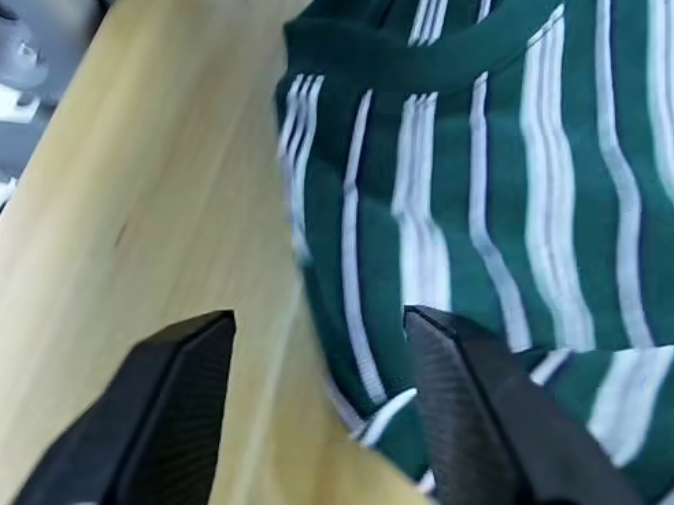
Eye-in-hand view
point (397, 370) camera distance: 12 centimeters
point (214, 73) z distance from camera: 17 centimeters
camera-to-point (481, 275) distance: 13 centimeters
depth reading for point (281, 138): 15 centimeters
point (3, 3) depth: 16 centimeters
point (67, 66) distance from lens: 19 centimeters
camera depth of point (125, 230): 15 centimeters
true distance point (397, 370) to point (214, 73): 14 centimeters
